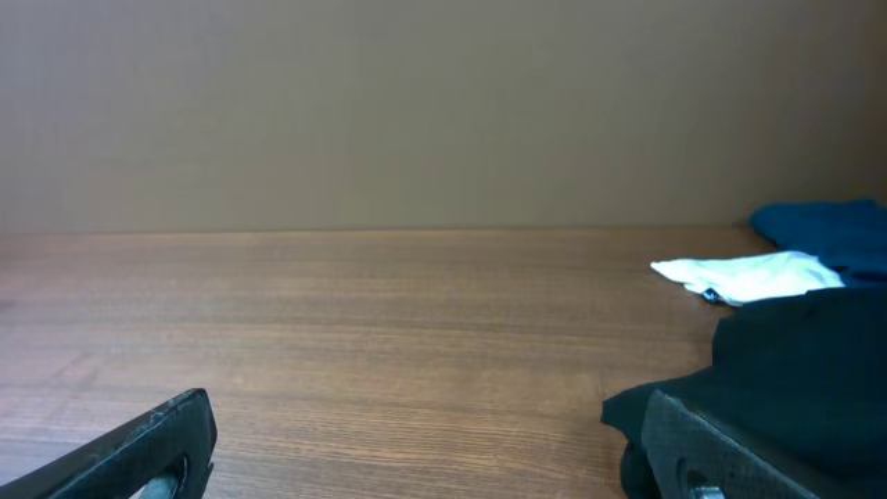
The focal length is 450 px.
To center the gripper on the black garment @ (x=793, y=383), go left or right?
right
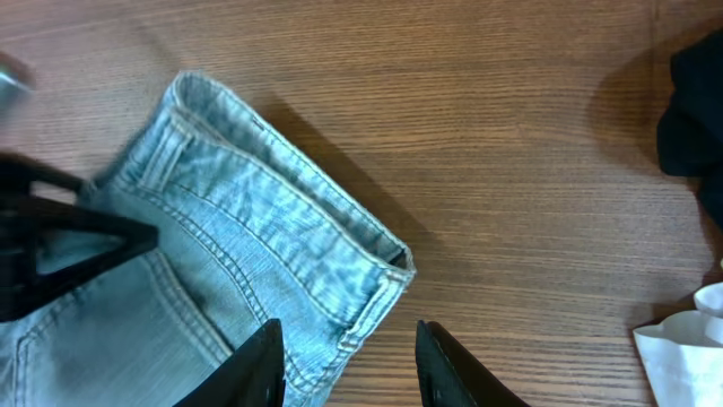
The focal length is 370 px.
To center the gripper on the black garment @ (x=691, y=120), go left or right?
right
